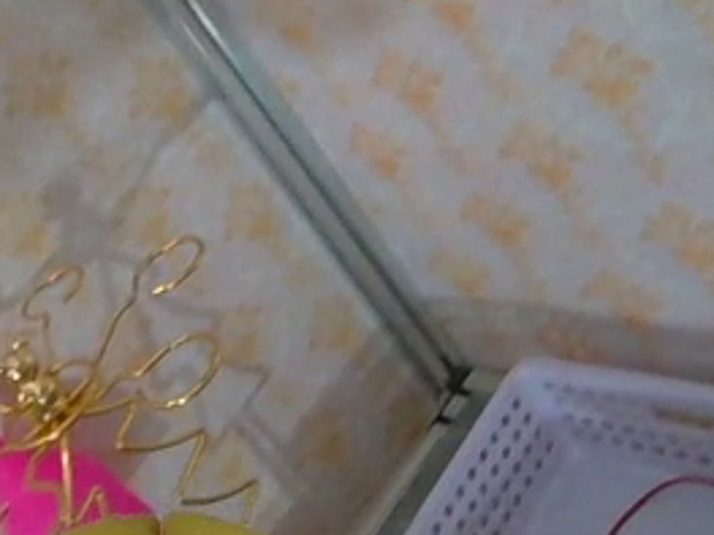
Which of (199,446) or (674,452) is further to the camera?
(199,446)

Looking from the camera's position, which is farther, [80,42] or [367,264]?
[367,264]

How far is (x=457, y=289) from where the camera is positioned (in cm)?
85.1

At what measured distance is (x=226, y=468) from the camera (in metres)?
0.828

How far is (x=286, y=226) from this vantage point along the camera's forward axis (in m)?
0.839

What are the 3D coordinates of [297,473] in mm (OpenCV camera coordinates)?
(-50, 164, 872)

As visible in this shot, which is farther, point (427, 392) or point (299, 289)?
point (427, 392)

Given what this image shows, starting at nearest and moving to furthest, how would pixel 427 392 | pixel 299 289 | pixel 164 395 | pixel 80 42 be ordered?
pixel 80 42 < pixel 164 395 < pixel 299 289 < pixel 427 392

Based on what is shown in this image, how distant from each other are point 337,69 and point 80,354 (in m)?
0.268

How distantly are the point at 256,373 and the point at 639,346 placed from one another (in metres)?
0.277

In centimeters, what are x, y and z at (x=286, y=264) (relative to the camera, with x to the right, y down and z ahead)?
(-5.7, -0.3, 84.3)

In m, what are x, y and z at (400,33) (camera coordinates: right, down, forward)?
(0.026, -0.142, 0.647)

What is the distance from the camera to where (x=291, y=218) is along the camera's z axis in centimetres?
84.0

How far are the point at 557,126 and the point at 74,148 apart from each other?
0.319 m

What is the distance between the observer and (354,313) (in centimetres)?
89.2

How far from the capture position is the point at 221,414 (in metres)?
0.819

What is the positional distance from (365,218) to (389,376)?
150mm

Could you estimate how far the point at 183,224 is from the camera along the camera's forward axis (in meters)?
0.778

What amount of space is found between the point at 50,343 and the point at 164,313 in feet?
0.302

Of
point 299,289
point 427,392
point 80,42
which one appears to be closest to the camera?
point 80,42

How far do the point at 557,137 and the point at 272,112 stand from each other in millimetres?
237

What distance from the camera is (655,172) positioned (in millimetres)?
613

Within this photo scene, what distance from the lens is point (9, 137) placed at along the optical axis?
682 millimetres
